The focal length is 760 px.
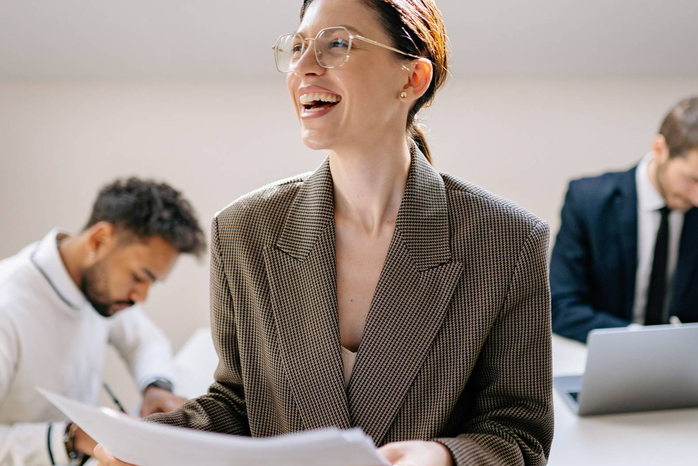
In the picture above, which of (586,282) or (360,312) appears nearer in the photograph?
(360,312)

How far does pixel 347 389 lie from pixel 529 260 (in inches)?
12.4

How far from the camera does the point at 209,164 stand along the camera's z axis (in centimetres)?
349

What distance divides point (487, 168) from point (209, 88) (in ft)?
4.26

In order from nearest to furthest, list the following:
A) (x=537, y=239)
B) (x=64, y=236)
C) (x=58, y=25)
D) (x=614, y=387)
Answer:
(x=537, y=239)
(x=614, y=387)
(x=64, y=236)
(x=58, y=25)

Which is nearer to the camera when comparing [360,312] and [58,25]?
[360,312]

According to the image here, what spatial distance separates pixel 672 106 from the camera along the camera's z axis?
3118 millimetres

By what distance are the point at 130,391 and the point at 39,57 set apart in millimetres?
1612

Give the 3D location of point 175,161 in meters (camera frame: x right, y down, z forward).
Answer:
(-0.79, -0.33, 3.50)

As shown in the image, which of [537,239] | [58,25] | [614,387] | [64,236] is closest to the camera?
[537,239]

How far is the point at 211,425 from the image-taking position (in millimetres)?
1118

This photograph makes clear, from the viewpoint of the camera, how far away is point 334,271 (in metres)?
1.13

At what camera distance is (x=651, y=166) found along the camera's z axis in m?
2.59

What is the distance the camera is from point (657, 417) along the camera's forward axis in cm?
192

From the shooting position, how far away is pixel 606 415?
1.93 m

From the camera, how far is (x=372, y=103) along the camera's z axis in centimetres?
111

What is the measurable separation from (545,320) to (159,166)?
2.72 meters

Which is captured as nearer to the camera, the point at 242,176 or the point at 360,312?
the point at 360,312

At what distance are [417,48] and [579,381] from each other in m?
1.28

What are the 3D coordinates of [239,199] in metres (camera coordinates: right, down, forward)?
(-0.17, -0.05, 1.20)

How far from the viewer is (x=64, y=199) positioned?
356cm

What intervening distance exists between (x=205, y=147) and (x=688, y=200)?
2.05 metres

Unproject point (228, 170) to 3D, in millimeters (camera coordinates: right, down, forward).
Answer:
(-547, -286, 3477)
